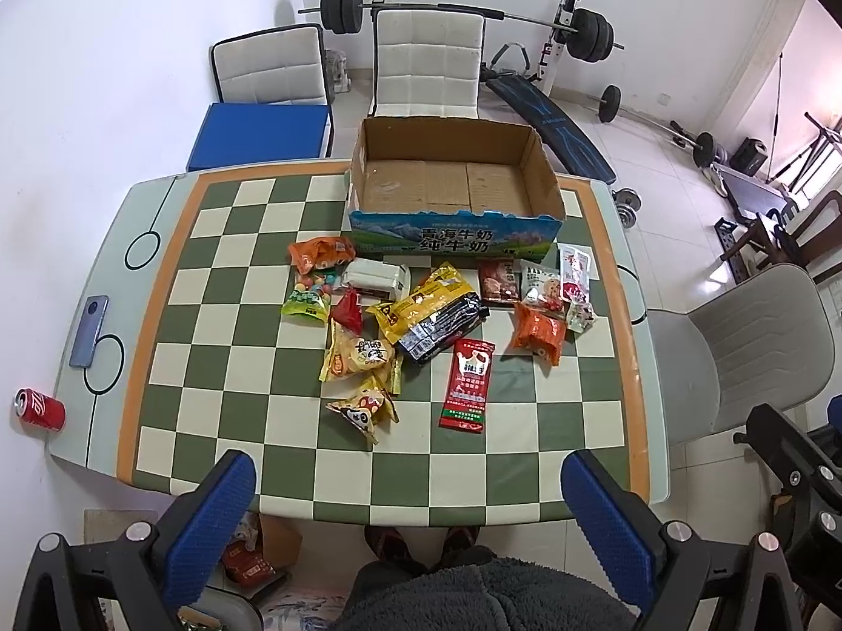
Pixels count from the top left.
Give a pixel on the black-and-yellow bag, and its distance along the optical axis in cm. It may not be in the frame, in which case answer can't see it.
(434, 309), 54 centimeters
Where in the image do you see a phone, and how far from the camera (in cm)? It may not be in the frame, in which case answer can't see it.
(89, 331), 55 centimeters
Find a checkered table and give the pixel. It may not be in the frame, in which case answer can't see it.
(222, 379)
